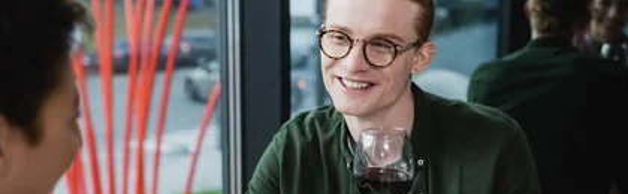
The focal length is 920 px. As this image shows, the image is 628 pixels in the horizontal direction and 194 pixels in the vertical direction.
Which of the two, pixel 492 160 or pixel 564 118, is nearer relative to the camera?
pixel 492 160

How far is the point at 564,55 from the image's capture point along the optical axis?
2.77 m

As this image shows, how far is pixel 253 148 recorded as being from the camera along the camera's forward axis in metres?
2.40

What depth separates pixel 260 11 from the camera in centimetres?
228

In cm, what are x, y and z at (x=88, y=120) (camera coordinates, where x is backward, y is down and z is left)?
(-209, 5, 51)

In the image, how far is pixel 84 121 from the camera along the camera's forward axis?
2.08 meters

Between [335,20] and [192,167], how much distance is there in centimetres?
91

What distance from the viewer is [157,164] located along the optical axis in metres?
2.26

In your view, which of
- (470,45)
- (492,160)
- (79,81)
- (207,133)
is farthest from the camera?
(470,45)

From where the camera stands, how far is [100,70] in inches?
81.2

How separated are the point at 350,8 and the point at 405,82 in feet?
0.56

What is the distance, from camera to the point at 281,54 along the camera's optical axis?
228 cm

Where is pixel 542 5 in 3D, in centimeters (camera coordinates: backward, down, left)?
(-284, -28, -69)

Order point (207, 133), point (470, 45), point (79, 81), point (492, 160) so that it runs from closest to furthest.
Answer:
point (492, 160), point (79, 81), point (207, 133), point (470, 45)

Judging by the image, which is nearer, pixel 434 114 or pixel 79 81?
pixel 434 114

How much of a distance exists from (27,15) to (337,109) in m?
0.84

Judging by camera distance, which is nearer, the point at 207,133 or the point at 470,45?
the point at 207,133

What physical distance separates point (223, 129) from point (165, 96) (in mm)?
256

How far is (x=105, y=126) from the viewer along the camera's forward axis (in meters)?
2.12

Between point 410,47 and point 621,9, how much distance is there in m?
2.15

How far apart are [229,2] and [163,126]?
13.9 inches

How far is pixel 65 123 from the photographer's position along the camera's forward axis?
927 millimetres

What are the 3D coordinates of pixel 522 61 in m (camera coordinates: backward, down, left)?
(-2.78, -0.10, -0.62)
